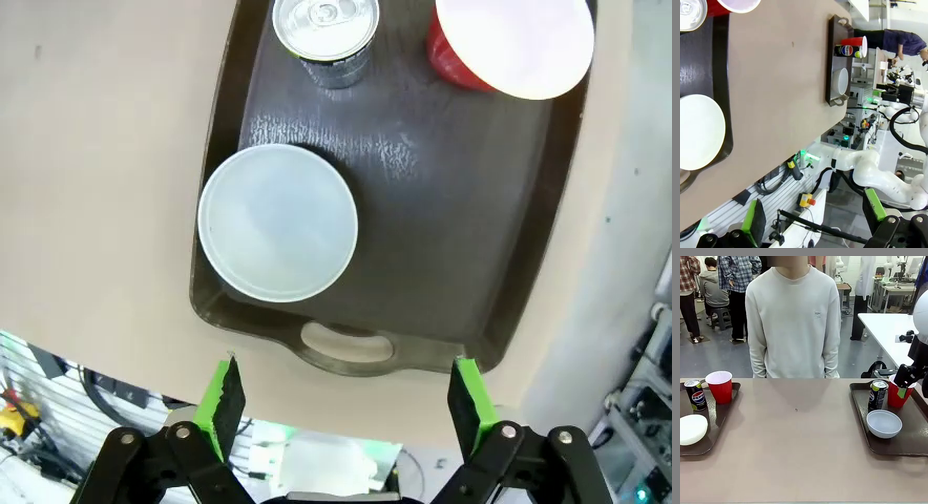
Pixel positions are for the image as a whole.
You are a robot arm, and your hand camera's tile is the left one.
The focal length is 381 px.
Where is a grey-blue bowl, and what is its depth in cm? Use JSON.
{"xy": [278, 224], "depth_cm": 31.0}
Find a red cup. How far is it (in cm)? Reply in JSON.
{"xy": [509, 43], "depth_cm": 16.6}
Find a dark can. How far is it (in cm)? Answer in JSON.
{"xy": [326, 32], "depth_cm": 16.0}
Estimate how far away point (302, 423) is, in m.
0.389
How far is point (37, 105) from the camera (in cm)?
27.7
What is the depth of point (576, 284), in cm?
32.8
